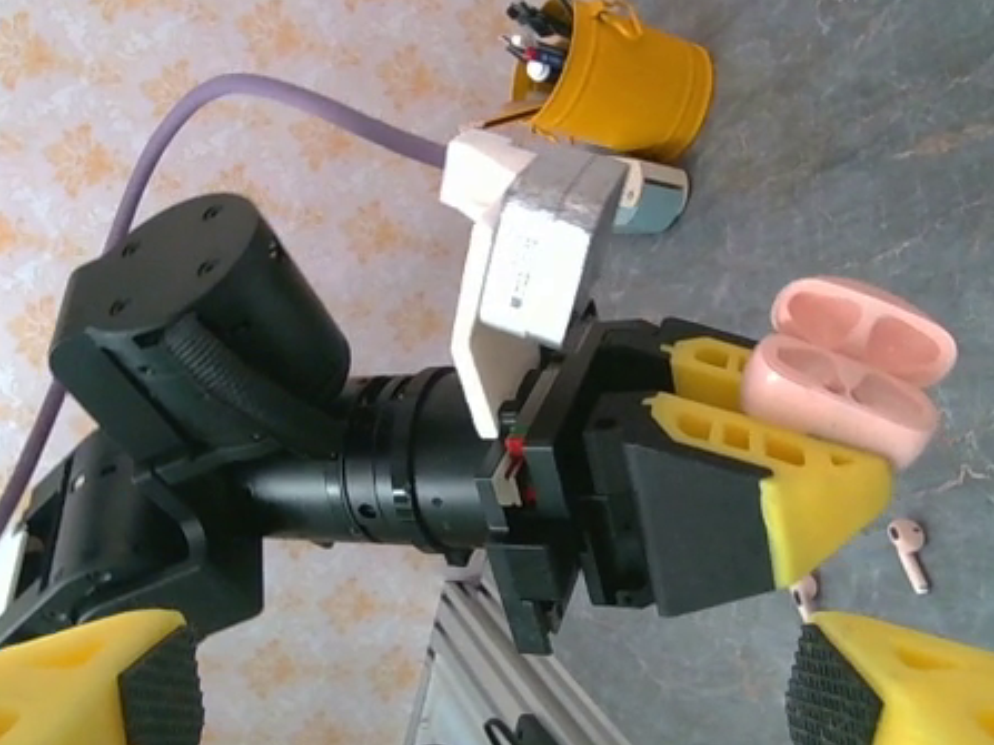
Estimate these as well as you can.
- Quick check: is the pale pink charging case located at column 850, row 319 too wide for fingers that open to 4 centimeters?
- no
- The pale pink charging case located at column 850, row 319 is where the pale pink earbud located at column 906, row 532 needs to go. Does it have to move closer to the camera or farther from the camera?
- closer
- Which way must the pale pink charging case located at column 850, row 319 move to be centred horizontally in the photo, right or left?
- left
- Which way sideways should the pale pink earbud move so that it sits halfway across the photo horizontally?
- left
